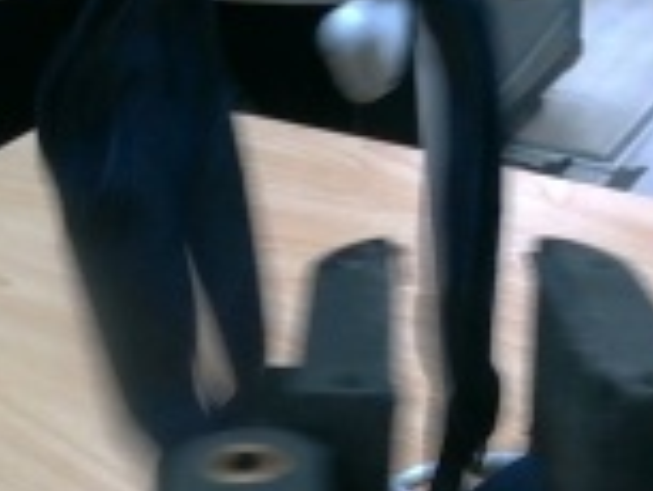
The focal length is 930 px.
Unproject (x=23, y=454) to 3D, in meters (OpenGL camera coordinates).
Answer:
(-0.111, -0.077, -0.348)

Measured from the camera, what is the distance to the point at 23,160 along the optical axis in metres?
0.56

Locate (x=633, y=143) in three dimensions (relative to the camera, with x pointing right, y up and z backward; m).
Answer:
(0.599, 0.199, -1.773)

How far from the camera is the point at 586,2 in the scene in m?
2.44

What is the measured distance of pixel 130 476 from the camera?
33.2 cm

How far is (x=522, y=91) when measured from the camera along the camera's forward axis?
186.5 cm

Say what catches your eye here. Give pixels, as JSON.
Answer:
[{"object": "dark strap", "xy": [194, 147]}]

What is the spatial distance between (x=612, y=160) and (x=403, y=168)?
4.405ft

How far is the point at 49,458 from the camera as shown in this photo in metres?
0.34

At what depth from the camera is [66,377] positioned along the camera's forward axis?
15.06 inches

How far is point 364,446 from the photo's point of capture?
0.08 metres

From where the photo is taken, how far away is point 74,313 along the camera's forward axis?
42.0 cm
